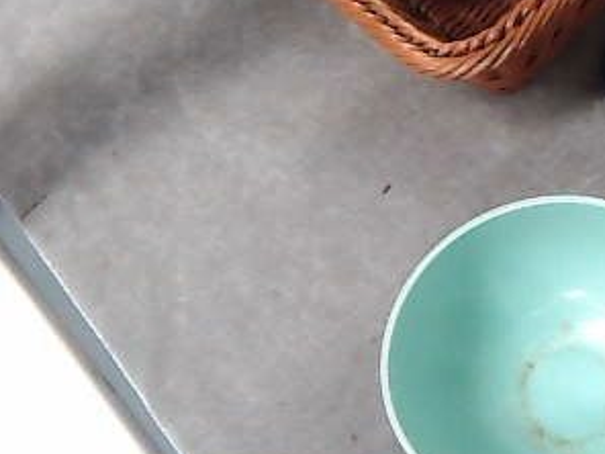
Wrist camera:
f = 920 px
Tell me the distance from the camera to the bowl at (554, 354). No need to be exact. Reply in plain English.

Approximately 36 centimeters.

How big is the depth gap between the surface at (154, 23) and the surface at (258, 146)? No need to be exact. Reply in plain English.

The surface at (154, 23) sits 8 centimeters further back.

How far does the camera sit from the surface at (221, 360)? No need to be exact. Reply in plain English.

The camera is 44 centimeters from the surface at (221, 360).

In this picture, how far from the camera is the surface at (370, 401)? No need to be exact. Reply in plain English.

I'd say 39 centimeters.

